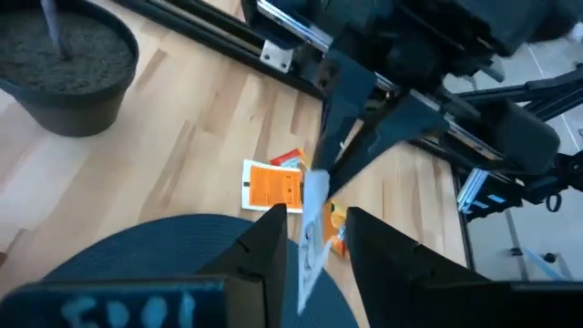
The depth at the spot at pixel x=413, y=283 is 6.1 centimeters.
distance from the spot at pixel x=207, y=160 to the spot at pixel x=97, y=40 is roughly 16.9 centimeters
Seen from the camera, the spot at pixel x=527, y=240 lies at a depth of 209.2 centimeters.
The estimated depth of the spot at pixel x=97, y=40 from the camera is 28.6 centimeters.
In the comparison between the spot at pixel x=207, y=160 and the spot at pixel x=543, y=145, the closer to the camera is the spot at pixel x=543, y=145.
The straight-line distance between the spot at pixel x=500, y=271 and the spot at pixel x=543, y=145 is 217.9 centimeters.
